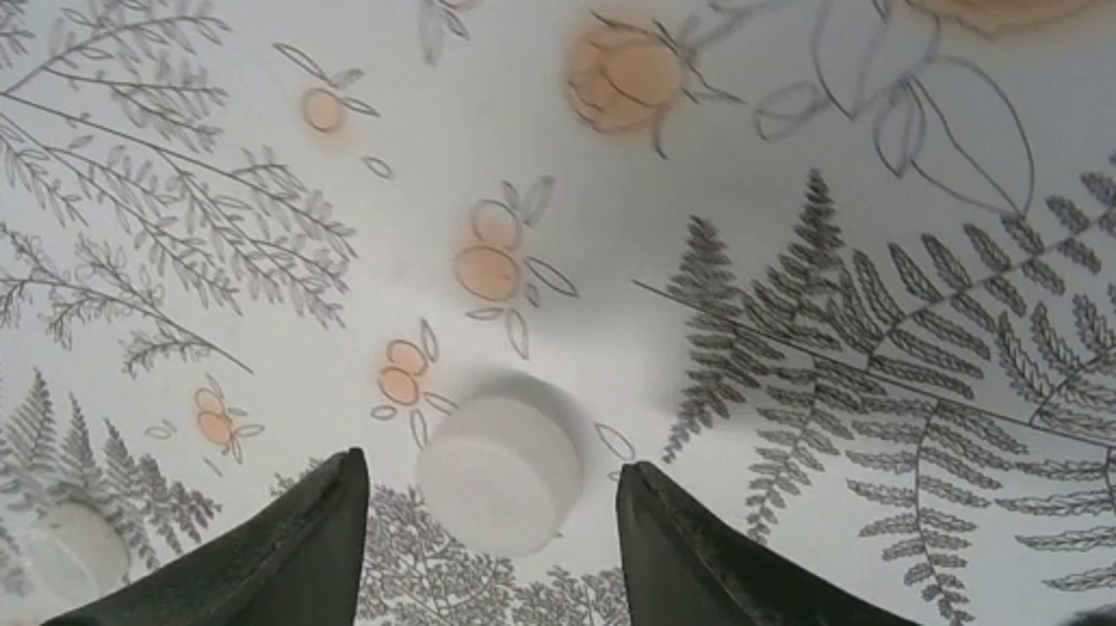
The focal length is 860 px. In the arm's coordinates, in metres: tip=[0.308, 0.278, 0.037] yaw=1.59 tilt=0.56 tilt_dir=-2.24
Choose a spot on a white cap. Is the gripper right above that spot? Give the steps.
White cap: pixel (501, 460)
Spot straight below the gripper: (548, 404)
Offset right in the picture: about -0.006 m
Offset up in the picture: about -0.011 m
Picture right, in the arm's axes = (cos(yaw), sin(yaw)) = (cos(1.59), sin(1.59)) = (-0.019, 1.000)
Picture up, in the arm's axes = (-sin(yaw), cos(yaw)) = (-1.000, -0.019)
Move = offset right * picture right + offset up * picture up = -0.006 * (-0.019, 1.000) + (-0.011) * (-1.000, -0.019) = (0.011, -0.006) m
New position = tip + move = (0.308, 0.278) + (0.011, -0.006) = (0.319, 0.272) m
Length of the move = sqrt(0.011^2 + (-0.006)^2) = 0.013 m
Lined up (within 0.02 m)? 0.013 < 0.02, so yes
